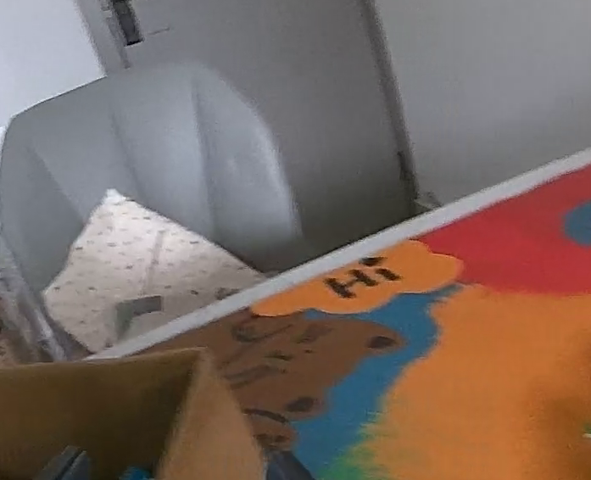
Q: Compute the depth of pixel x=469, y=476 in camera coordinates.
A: approximately 0.30 m
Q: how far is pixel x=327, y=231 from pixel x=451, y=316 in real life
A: approximately 1.76 m
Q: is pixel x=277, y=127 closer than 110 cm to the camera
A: no
